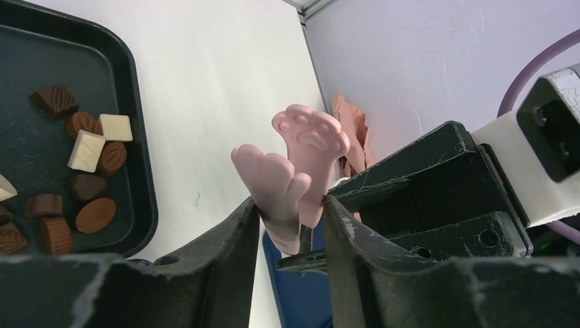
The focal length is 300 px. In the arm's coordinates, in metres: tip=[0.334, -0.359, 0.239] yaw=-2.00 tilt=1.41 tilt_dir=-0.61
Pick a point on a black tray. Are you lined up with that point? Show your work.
Black tray: pixel (59, 49)
Going straight down, the gripper lands at: (128, 250)
Offset right in the image: about -0.102 m
Offset up in the image: about 0.183 m
Image right, in the arm's axes = (cos(yaw), sin(yaw)) = (cos(-2.00), sin(-2.00)) = (-0.416, -0.909)
Image up, in the arm's axes = (-sin(yaw), cos(yaw)) = (0.909, -0.416)
Move = offset right * image right + offset up * image up = -0.102 * (-0.416, -0.909) + 0.183 * (0.909, -0.416) = (0.209, 0.017) m
Goal = tip + move = (0.334, -0.359) + (0.209, 0.017) = (0.543, -0.342) m
Length of the move = sqrt(0.209^2 + 0.017^2) = 0.210 m
Lined up (within 0.02 m)? 0.210 >= 0.02, so no
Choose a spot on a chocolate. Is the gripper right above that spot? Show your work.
Chocolate: pixel (53, 98)
Going straight down, the gripper lands at: (128, 250)
Offset right in the image: about -0.092 m
Offset up in the image: about 0.121 m
Image right, in the arm's axes = (cos(yaw), sin(yaw)) = (cos(-2.00), sin(-2.00)) = (-0.416, -0.909)
Image up, in the arm's axes = (-sin(yaw), cos(yaw)) = (0.909, -0.416)
Move = offset right * image right + offset up * image up = -0.092 * (-0.416, -0.909) + 0.121 * (0.909, -0.416) = (0.148, 0.033) m
Goal = tip + move = (0.334, -0.359) + (0.148, 0.033) = (0.482, -0.326) m
Length of the move = sqrt(0.148^2 + 0.033^2) = 0.152 m
Lined up (within 0.02 m)? 0.152 >= 0.02, so no
